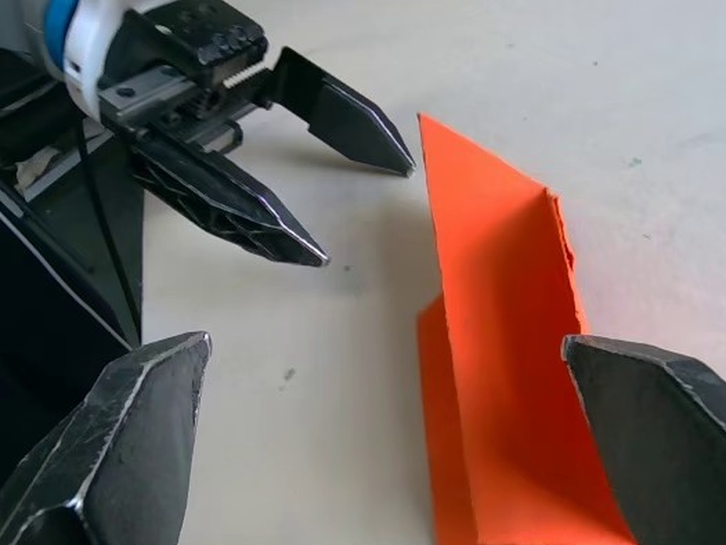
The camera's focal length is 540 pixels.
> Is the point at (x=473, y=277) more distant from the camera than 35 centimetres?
No.
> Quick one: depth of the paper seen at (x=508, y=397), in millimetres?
136
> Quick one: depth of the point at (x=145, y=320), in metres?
0.205
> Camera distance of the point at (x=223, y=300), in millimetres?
208
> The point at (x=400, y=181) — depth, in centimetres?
22.8
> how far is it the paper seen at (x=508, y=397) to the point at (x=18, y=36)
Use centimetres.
21.9
